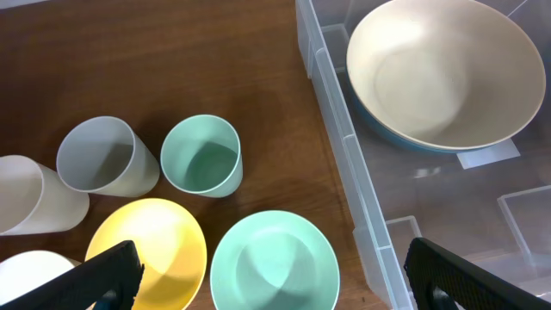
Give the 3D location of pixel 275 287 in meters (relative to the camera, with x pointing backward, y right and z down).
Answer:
(-0.296, -0.001, 0.140)

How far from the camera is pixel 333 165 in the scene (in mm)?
340

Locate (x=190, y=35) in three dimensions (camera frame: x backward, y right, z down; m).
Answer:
(-0.416, -0.128, -0.180)

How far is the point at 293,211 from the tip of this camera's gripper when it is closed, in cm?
23.2

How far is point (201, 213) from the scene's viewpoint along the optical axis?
0.328 meters

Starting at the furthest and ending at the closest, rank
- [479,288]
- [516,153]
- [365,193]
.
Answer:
[516,153]
[365,193]
[479,288]

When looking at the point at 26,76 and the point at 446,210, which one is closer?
the point at 446,210

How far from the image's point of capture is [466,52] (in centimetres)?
34.1

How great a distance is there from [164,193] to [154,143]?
2.72 inches

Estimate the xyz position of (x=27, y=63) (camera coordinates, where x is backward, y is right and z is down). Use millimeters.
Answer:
(-410, -368, -137)

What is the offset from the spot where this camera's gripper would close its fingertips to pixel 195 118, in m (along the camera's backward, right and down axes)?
(-0.178, -0.078, -0.070)

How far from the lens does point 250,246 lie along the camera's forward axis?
30.8 centimetres

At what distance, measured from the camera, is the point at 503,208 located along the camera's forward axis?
31.3 centimetres

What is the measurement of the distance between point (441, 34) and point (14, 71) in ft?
1.952

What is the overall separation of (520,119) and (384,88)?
141 millimetres

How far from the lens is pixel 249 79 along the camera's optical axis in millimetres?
386

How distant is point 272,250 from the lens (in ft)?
1.009

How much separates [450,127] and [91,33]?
52.2 centimetres

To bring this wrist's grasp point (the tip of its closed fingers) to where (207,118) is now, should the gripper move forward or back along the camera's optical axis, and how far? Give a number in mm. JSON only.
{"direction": "forward", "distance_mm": 180}

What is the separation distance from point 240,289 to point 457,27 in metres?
0.397

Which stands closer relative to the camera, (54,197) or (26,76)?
(54,197)

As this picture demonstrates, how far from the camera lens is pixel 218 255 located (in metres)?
0.269

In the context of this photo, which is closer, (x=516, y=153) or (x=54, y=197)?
(x=54, y=197)

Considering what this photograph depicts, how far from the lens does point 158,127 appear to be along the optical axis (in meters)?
0.367

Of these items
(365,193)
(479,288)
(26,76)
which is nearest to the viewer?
(479,288)

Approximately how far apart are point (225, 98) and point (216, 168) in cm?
9.9

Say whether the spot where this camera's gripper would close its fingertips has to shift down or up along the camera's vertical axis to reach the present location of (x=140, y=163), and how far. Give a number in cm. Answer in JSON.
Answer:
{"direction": "up", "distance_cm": 2.6}
